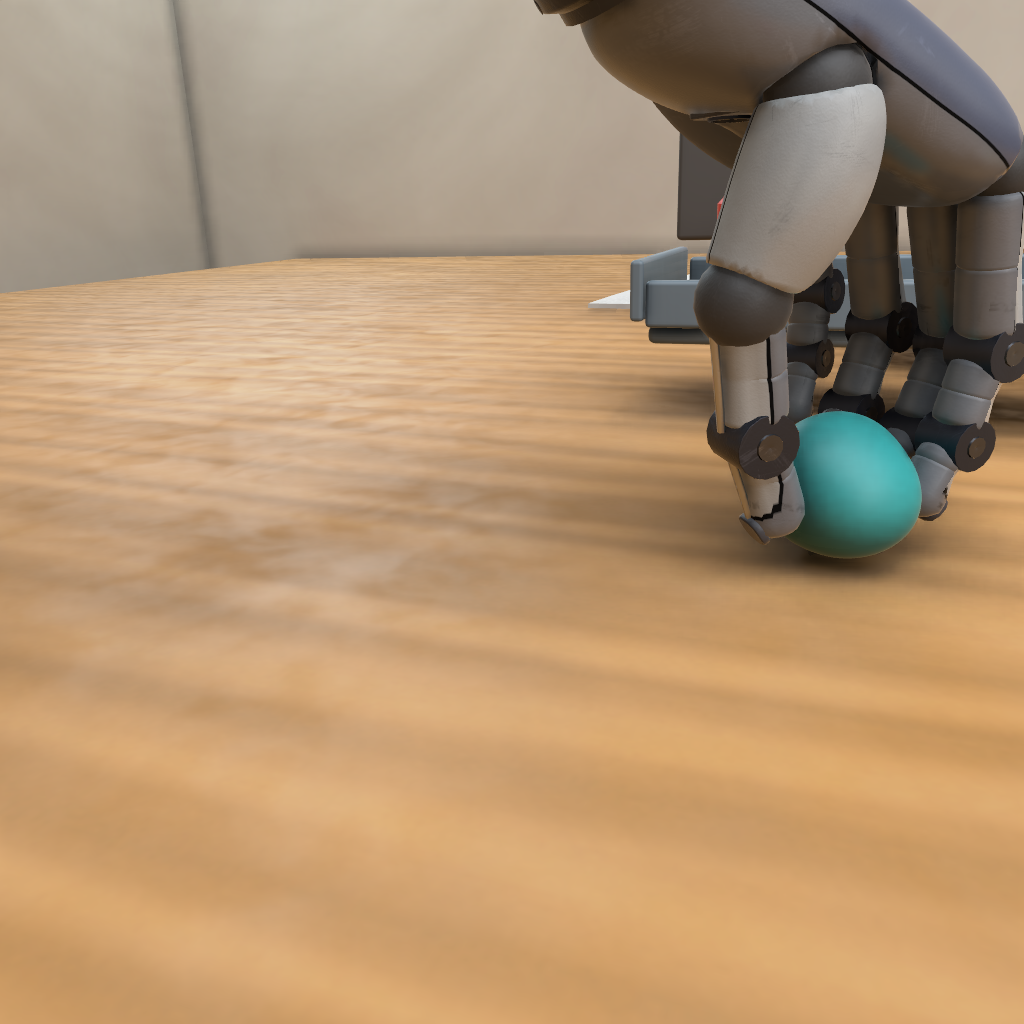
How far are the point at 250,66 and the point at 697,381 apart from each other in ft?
5.559

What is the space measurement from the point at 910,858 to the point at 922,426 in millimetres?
143

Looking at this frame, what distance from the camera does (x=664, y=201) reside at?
1612 millimetres

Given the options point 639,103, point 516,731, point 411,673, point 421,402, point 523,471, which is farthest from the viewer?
point 639,103

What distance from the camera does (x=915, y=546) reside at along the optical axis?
252 millimetres

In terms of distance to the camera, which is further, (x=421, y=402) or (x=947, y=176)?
(x=421, y=402)

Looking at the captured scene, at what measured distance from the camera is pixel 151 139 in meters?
1.805

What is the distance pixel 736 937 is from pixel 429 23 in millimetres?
1831

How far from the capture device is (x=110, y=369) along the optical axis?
0.593m

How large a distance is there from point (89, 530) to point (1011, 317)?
278 millimetres

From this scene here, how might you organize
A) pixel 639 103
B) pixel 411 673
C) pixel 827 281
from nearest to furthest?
pixel 411 673, pixel 827 281, pixel 639 103

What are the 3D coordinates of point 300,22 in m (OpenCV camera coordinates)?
(-0.419, -0.970, 1.745)

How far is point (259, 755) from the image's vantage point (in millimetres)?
166

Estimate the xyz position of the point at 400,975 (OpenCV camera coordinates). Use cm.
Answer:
(-1.5, 6.2, 11.7)

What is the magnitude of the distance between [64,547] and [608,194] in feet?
5.018

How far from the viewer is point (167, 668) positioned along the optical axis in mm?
199

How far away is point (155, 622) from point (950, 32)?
160.0 cm

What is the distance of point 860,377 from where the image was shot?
0.865 feet

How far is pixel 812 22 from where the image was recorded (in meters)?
0.176

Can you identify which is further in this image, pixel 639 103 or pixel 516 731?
pixel 639 103

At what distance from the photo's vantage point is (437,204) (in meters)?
1.766

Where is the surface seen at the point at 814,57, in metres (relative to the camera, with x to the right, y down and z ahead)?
(0.062, -0.094, 0.182)

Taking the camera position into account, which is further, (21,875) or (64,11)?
(64,11)
